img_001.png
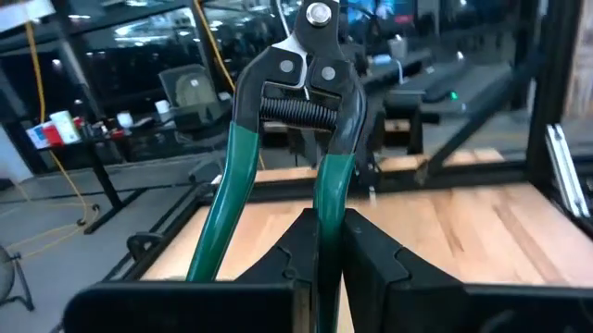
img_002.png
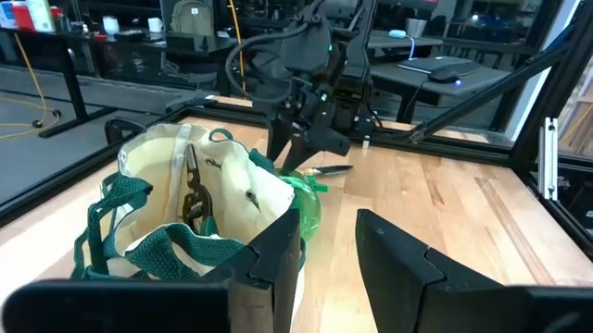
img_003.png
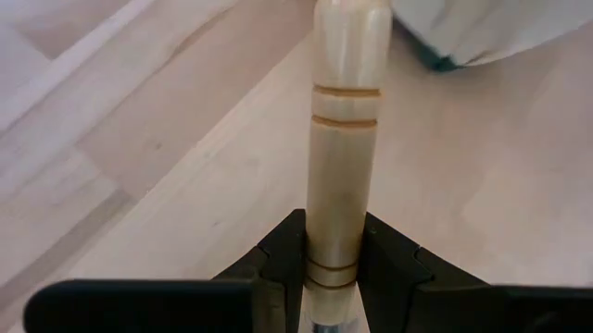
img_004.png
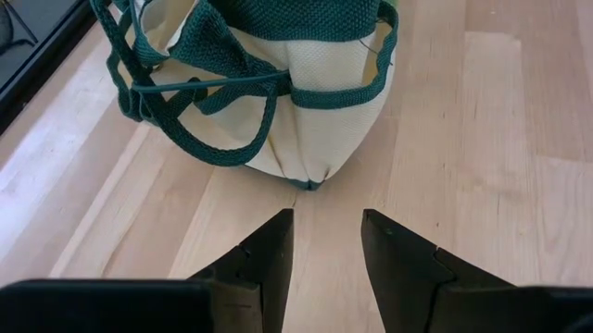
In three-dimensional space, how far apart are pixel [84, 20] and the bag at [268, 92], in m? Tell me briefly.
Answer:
Estimated: 0.37 m.
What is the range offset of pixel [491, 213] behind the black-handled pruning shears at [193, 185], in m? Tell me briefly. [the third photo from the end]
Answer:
0.16 m.
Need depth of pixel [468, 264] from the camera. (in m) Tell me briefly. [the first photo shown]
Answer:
Its depth is about 0.42 m.
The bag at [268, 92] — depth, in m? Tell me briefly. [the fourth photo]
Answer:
Somewhere near 0.14 m.
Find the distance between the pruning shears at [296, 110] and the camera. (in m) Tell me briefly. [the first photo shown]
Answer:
Its depth is about 0.11 m.
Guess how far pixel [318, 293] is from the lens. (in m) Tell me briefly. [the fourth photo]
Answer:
It's roughly 0.19 m from the lens.
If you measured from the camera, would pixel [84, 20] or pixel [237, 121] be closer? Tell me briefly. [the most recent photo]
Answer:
Going with pixel [237, 121].
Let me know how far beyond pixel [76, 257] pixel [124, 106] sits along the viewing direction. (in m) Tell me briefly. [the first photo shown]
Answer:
It's 1.43 m deeper.
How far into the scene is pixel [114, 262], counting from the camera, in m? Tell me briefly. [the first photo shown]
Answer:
Pixel [114, 262] sits about 2.04 m away.
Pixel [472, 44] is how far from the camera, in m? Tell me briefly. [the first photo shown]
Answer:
I'd estimate 2.96 m.
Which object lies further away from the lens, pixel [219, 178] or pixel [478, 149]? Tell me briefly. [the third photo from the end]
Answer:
That's pixel [478, 149].
